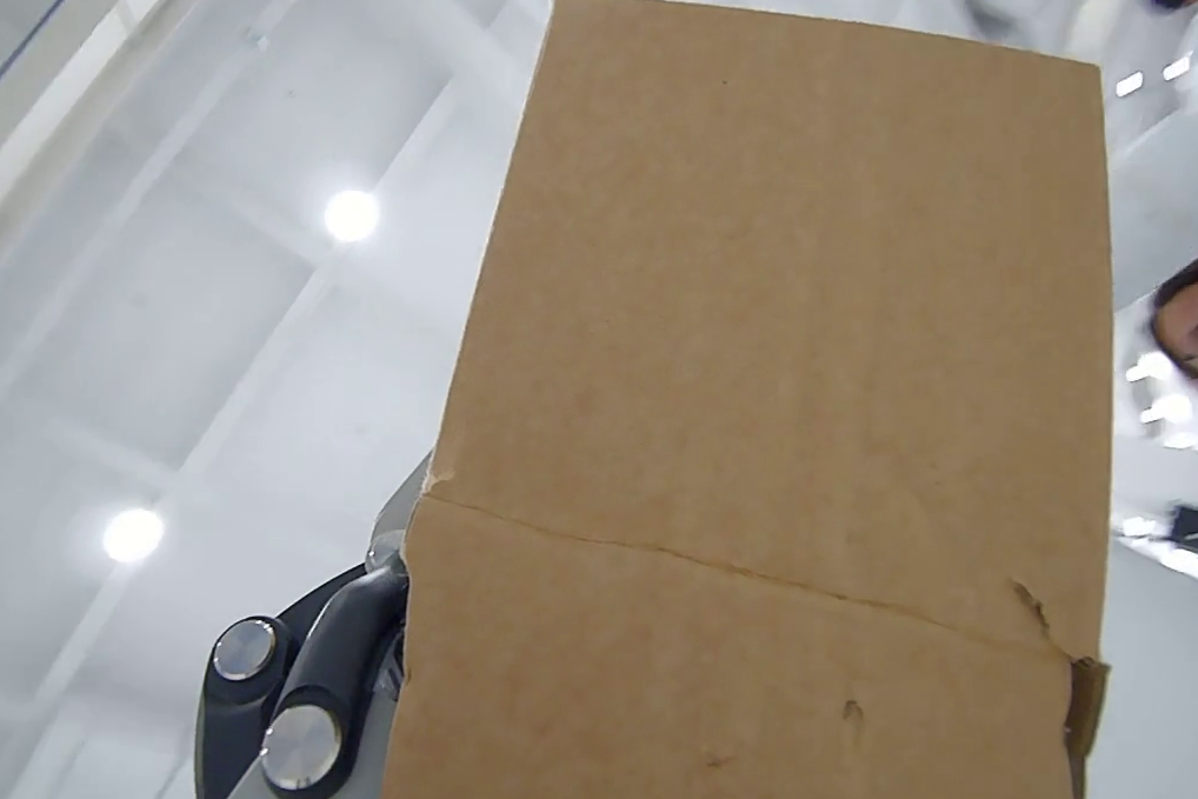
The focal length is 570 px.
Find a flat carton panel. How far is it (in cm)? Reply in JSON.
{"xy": [783, 465], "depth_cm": 5.4}
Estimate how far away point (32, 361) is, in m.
3.148
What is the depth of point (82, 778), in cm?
349.1
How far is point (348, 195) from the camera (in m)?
3.467
